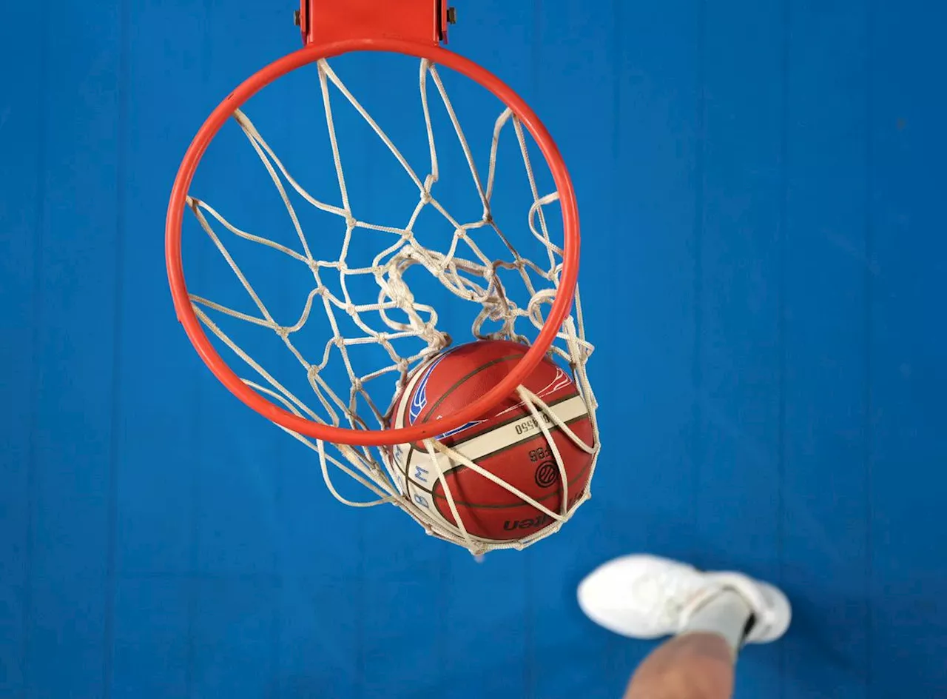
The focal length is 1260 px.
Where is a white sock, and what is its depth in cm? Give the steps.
Pixel: (723, 618)
Endpoints: (689, 618), (755, 618)
Size in the image = 755 − 689 = 66 px
Actual size ≈ 9.1 cm
Depth = focal length × actual size ÷ size in the image = 1260 × 9.1 ÷ 66 = 173.7 cm
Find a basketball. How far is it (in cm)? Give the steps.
Pixel: (491, 442)
Endpoints: (406, 382), (577, 501)
Size in the image = √((577 − 406)² + (501 − 382)²) = 208 px
Actual size ≈ 23.3 cm
Depth = focal length × actual size ÷ size in the image = 1260 × 23.3 ÷ 208 = 141.1 cm
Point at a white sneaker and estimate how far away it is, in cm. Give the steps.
Pixel: (672, 597)
Endpoints: (578, 591), (789, 606)
Size in the image = √((789 − 578)² + (606 − 591)²) = 212 px
Actual size ≈ 32.1 cm
Depth = focal length × actual size ÷ size in the image = 1260 × 32.1 ÷ 212 = 190.8 cm
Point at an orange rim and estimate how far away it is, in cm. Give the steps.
Pixel: (344, 431)
Endpoints: (168, 266), (577, 221)
Size in the image = √((577 − 168)² + (266 − 221)²) = 411 px
Actual size ≈ 45.7 cm
Depth = focal length × actual size ÷ size in the image = 1260 × 45.7 ÷ 411 = 140.1 cm
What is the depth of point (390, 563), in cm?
196.4
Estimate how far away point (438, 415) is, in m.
1.401
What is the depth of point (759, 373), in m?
1.957
